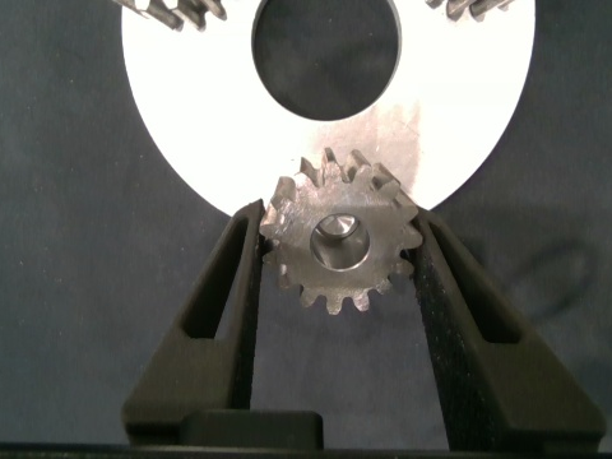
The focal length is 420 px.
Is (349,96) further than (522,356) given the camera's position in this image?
Yes

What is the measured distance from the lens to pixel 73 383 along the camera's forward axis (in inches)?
7.23

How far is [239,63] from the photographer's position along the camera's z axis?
5.73 inches

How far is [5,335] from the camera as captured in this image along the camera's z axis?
17.8 centimetres

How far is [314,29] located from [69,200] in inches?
4.53

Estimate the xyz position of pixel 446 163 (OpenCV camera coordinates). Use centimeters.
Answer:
(5.3, -2.5, 15.5)

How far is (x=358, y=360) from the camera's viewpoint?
0.182 metres

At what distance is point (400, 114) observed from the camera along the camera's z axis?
0.493 feet

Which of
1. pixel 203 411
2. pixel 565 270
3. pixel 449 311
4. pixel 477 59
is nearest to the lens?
pixel 203 411

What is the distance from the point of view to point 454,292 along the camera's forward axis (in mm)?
89

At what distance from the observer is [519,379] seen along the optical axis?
70 mm

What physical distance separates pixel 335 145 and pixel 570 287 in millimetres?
117

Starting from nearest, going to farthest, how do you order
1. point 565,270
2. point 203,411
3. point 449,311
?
point 203,411 < point 449,311 < point 565,270

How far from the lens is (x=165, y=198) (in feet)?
0.532

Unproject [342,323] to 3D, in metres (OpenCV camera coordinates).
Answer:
(0.015, 0.040, 0.178)

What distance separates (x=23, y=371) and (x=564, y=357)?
0.790 ft

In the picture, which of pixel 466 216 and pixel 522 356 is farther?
pixel 466 216

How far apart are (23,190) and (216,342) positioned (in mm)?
135

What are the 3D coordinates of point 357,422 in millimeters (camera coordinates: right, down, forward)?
(24, 89, 190)

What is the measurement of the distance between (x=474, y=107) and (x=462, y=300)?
0.299 feet

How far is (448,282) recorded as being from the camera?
9.1cm

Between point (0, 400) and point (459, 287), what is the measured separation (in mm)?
208
